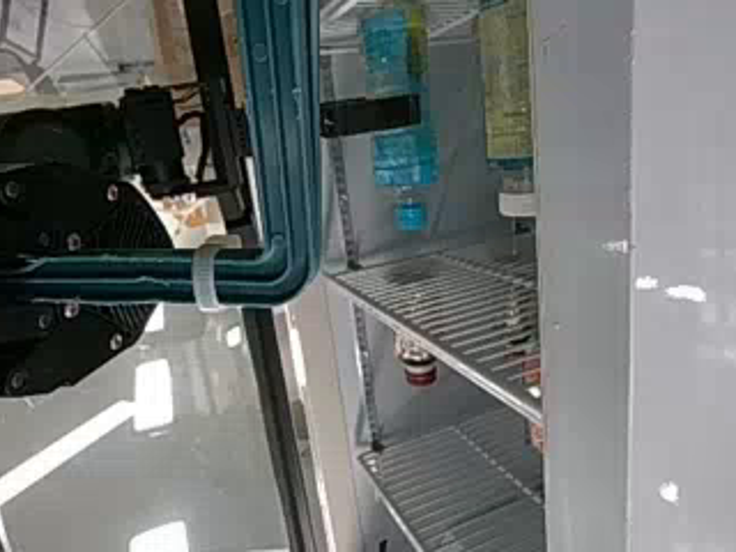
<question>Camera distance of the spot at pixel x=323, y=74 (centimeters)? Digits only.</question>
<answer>62.0</answer>
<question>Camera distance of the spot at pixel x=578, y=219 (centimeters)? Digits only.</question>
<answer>17.9</answer>
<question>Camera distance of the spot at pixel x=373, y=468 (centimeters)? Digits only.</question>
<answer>75.8</answer>
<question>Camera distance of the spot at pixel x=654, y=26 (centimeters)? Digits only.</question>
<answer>14.7</answer>
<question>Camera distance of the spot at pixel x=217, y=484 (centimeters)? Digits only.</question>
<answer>78.9</answer>
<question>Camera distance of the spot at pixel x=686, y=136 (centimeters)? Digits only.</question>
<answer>15.0</answer>
